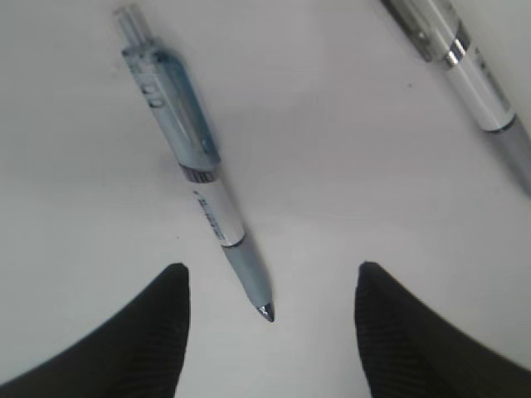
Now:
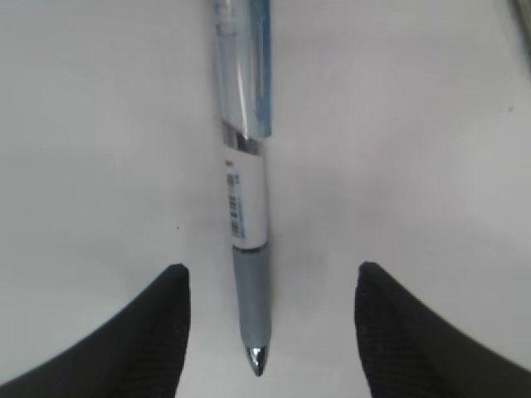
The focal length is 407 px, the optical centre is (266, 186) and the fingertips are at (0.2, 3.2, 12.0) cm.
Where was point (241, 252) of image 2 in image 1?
[228, 248]
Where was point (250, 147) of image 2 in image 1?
[207, 176]
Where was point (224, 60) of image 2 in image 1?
[164, 124]
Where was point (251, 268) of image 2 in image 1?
[240, 256]
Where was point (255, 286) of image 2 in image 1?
[247, 267]
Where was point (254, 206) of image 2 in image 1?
[225, 216]
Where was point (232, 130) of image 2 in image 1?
[188, 169]
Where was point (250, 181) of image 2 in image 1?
[215, 200]
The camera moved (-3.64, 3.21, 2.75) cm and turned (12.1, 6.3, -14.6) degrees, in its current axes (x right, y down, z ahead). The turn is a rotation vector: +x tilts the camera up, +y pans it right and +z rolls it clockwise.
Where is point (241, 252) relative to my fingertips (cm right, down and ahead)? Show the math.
Match in image 1: (228, 248)
Lens distortion: small
Corrected for the turn = (228, 248) rotated by (-12.1, -6.3, 14.6) degrees = (152, 323)
Disparity in x = 152 - 241 = -89 px
Pixels from centre = 152 - 266 = -114 px
Depth = (focal length * move right - pixels from centre * move ahead) / disparity = (407 * (-3.64) - (-114) * 2.75) / (-89) = (-1481.48 - (-313.5)) / (-89) = -1167.98 / (-89) = 13.1 cm
Right of the camera = (x - centre x) * depth / focal length = (241 - 266) * 13.1 / 407 = -0.8 cm
Down from the camera = (y - centre y) * depth / focal length = (252 - 186) * 13.1 / 407 = 2.1 cm
Offset = (right, down, depth) - fingertips = (-0.8, 2.1, 13.1) - (0.2, 3.2, 12.0) = (-1.0, -1.1, 1.1) cm
Is that point where the fingertips would close? maybe
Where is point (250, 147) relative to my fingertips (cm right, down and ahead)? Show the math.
Match in image 1: (207, 176)
Lens distortion: small
Corrected for the turn = (207, 176) rotated by (-12.1, -6.3, 14.6) degrees = (153, 242)
Disparity in x = 153 - 250 = -97 px
Pixels from centre = 153 - 266 = -113 px
Depth = (focal length * move right - pixels from centre * move ahead) / disparity = (407 * (-3.64) - (-113) * 2.75) / (-97) = (-1481.48 - (-310.75)) / (-97) = -1170.73 / (-97) = 12.1 cm
Right of the camera = (x - centre x) * depth / focal length = (250 - 266) * 12.1 / 407 = -0.5 cm
Down from the camera = (y - centre y) * depth / focal length = (147 - 186) * 12.1 / 407 = -1.2 cm
Offset = (right, down, depth) - fingertips = (-0.5, -1.2, 12.1) - (0.2, 3.2, 12.0) = (-0.7, -4.4, 0.1) cm
Is that point where the fingertips would close? no
